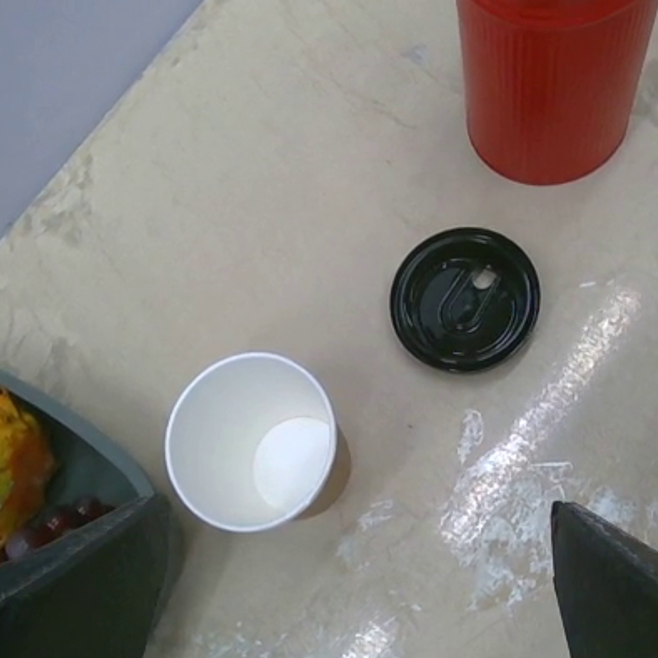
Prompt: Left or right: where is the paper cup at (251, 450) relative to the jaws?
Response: left

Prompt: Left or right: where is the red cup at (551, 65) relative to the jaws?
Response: right

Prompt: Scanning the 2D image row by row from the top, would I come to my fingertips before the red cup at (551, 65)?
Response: no

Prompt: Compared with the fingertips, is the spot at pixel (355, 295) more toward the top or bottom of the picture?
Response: top

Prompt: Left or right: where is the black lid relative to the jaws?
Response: right

